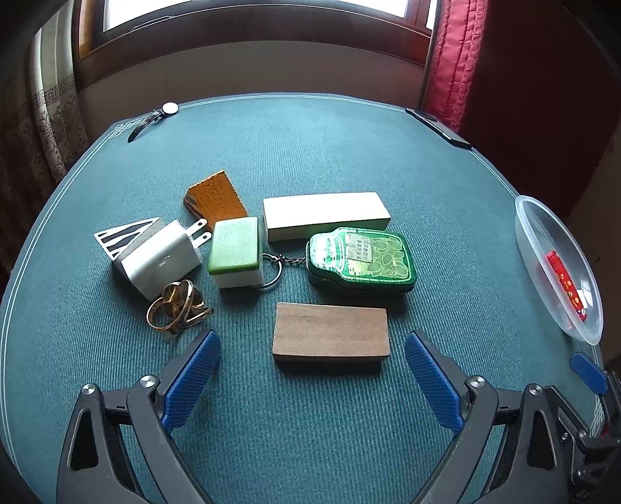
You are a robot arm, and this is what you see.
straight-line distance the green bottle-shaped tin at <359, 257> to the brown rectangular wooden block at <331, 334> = 2 inches
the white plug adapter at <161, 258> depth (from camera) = 4 inches
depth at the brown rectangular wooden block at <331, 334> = 5 inches
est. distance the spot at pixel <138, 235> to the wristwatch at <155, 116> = 12 inches
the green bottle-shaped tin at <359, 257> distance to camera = 5 inches
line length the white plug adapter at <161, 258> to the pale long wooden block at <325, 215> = 4 inches
